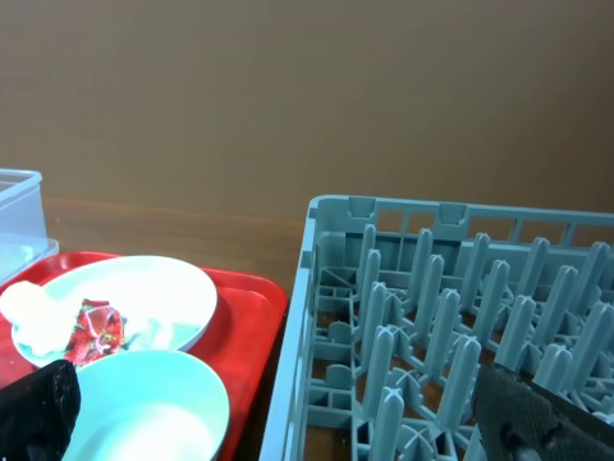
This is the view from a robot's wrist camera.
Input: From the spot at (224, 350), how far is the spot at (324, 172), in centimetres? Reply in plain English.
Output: Estimated: 32.3 centimetres.
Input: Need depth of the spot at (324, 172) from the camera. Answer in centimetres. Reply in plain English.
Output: The camera is 60.9 centimetres from the spot at (324, 172).
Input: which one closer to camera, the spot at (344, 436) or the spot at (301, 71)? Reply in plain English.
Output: The spot at (344, 436).
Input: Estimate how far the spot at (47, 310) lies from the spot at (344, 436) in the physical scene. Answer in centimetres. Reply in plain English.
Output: It comes to 27.1 centimetres.
